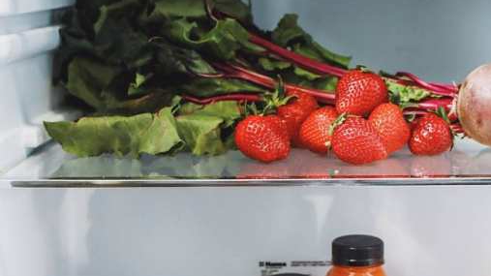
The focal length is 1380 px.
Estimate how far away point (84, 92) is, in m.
1.195
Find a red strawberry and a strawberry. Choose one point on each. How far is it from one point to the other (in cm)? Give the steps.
Red strawberry: pixel (359, 93), depth ≈ 114.0 cm
Strawberry: pixel (357, 141), depth ≈ 109.3 cm
Offset across the image ≈ 3.8 cm
Depth offset = 114.0 - 109.3 = 4.7 cm
Total distance = sqrt(offset across the image^2 + depth offset^2) = sqrt(3.8^2 + 4.7^2) = 6.0 cm
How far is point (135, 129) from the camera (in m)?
1.120
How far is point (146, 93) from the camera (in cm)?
118.8
